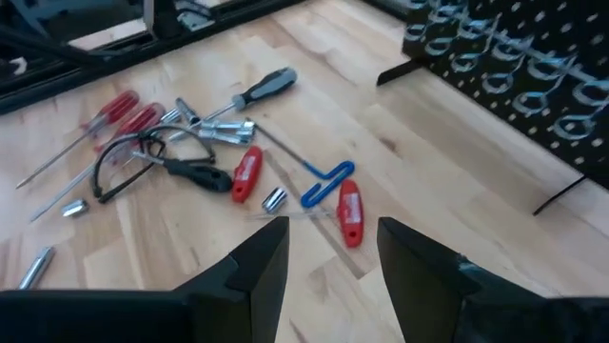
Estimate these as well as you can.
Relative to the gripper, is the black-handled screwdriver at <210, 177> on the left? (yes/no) Yes.
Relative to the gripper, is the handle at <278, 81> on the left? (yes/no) Yes.
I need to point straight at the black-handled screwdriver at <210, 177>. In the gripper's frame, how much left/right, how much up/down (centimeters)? Left 11.8 cm; down 7.0 cm.
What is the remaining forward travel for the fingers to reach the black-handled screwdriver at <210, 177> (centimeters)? 22.5 cm.
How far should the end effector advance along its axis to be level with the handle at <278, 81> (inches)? 14.4 in.
